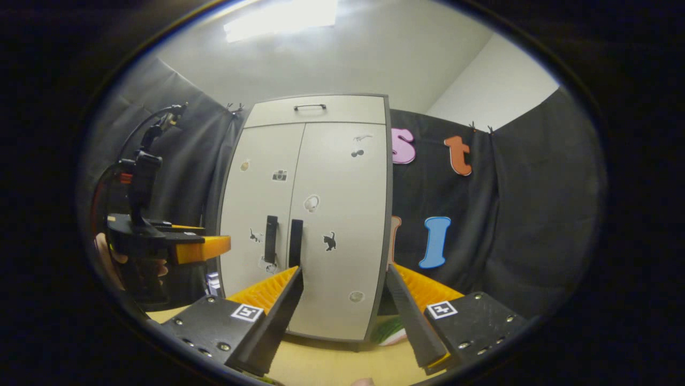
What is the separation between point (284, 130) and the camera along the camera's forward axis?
1.652 ft

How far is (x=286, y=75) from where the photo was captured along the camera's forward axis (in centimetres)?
132.0

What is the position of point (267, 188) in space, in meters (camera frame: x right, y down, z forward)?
(-0.221, -0.027, 0.467)

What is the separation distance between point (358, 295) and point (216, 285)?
554mm

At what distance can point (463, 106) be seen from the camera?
3.702ft

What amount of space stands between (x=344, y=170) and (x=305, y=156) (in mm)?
126

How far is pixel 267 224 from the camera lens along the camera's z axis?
0.439 metres

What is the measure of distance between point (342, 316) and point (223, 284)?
16.29 inches

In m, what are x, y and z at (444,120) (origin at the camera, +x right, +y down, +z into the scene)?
(0.661, -0.566, 0.865)

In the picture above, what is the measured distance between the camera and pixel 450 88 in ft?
4.272

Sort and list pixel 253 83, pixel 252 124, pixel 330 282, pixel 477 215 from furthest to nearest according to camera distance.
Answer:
pixel 253 83 > pixel 477 215 > pixel 252 124 > pixel 330 282

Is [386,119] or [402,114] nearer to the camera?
[386,119]

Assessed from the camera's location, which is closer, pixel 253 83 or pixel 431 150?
pixel 431 150

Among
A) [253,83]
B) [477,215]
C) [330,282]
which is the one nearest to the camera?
[330,282]

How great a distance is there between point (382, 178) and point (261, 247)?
16.20 inches

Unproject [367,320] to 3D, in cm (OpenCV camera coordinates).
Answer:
(7.2, 41.8, 38.5)

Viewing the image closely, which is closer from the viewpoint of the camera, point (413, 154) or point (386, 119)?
point (386, 119)

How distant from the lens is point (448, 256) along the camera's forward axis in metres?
0.760

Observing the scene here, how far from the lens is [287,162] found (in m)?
0.480

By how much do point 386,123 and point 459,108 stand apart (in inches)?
56.63

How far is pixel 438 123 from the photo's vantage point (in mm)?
863

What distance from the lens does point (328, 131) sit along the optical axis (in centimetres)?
49.4

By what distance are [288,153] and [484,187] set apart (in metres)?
1.020
